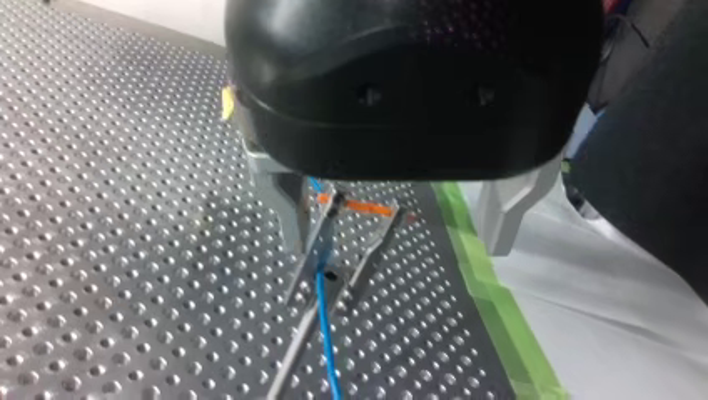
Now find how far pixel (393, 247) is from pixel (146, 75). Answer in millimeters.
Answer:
about 358 mm
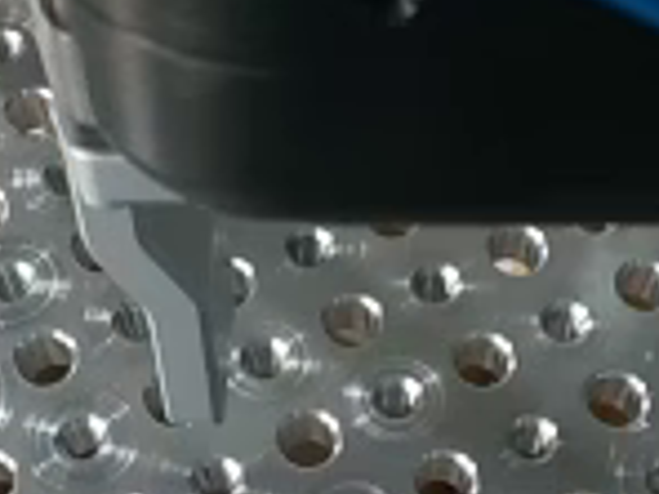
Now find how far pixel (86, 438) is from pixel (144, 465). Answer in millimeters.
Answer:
about 11 mm
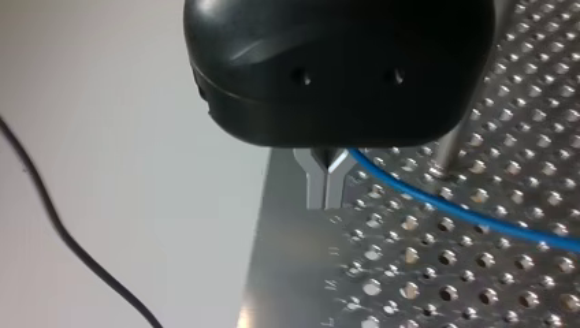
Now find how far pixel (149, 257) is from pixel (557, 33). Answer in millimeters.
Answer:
about 322 mm
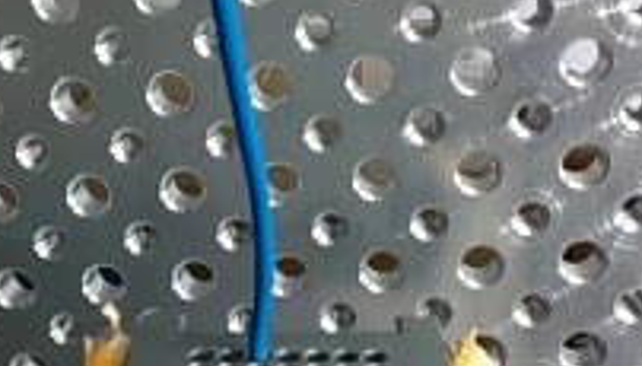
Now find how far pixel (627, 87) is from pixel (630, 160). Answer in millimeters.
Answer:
about 14 mm
